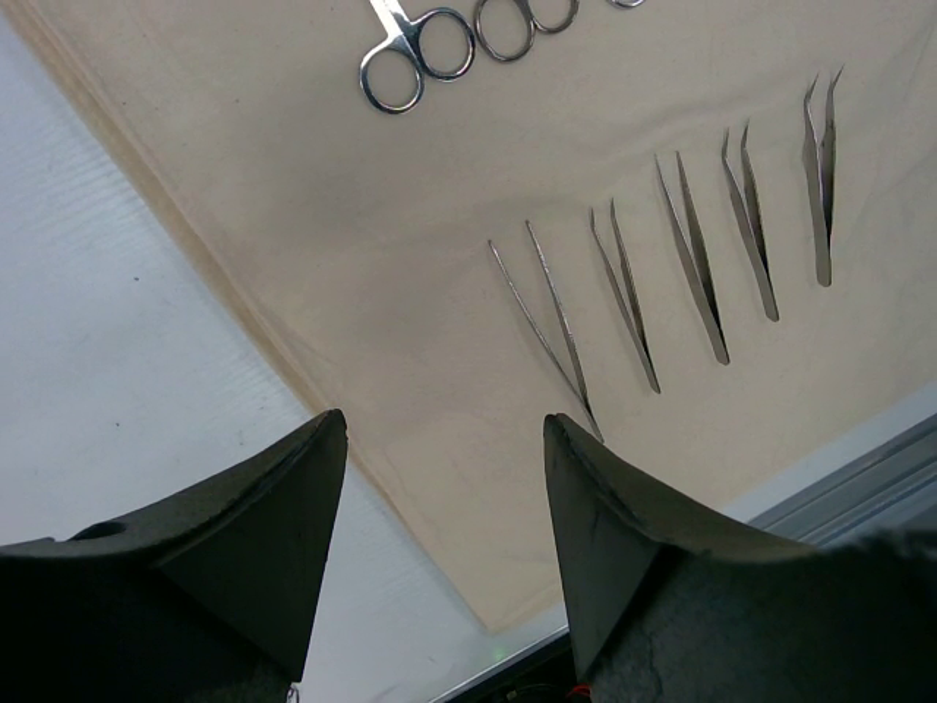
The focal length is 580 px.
### gripper has to go right for the tweezers at x=580, y=391? Answer yes or no.
Yes

### gripper has to go right for the cloth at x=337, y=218? Answer yes or no.
No

### Along the approach direction, how far must the gripper still advance to reach the tweezers at x=580, y=391? Round it.
4 inches

### What depth would a depth sensor at the camera report for the cloth? Round it.
10 inches

